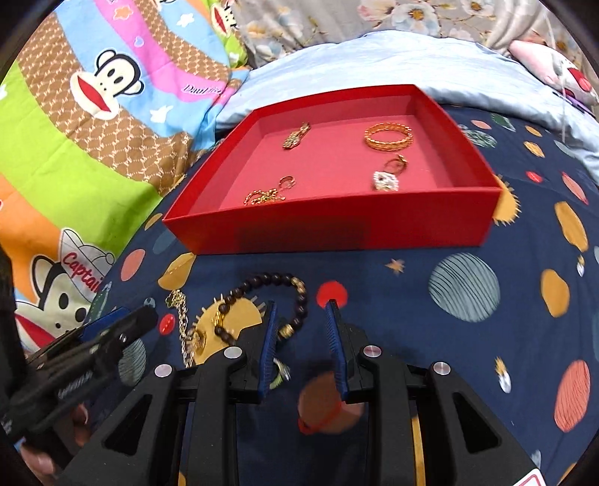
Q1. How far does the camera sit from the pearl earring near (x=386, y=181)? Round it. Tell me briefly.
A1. Roughly 18 centimetres.

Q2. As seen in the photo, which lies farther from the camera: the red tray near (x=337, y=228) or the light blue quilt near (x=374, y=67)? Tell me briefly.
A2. The light blue quilt lies farther out.

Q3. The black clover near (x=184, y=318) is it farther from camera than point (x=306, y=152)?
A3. nope

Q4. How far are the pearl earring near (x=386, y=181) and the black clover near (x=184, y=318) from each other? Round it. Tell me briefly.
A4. ~20 centimetres

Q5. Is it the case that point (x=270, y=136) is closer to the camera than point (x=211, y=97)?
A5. yep

